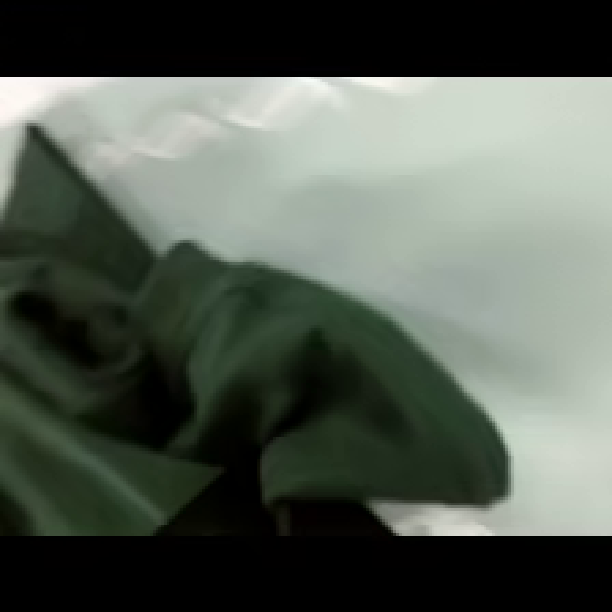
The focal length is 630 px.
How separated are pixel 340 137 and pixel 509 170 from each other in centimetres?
4.1

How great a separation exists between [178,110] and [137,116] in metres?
0.02

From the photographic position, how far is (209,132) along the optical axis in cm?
17.4

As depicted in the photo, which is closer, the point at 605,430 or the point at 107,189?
the point at 605,430

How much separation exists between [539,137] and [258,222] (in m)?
0.08

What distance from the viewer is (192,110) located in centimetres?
17.4

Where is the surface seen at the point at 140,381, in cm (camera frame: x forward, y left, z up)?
(19.0, 3.8, -1.2)

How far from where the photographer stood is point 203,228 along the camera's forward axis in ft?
0.62

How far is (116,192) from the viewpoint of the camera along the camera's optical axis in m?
0.20

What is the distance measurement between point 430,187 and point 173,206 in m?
0.08

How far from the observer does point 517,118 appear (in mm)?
129

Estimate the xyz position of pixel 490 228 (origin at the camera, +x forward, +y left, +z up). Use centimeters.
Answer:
(14.2, -5.1, 2.5)

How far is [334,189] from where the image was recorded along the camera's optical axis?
16.0 cm

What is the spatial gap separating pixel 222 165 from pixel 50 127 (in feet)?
0.23

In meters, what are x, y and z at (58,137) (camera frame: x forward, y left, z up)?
(0.208, 0.069, 0.067)

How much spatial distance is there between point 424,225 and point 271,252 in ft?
0.15

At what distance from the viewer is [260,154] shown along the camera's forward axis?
0.17 meters

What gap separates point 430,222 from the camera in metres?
0.15

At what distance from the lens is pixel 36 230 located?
209 millimetres
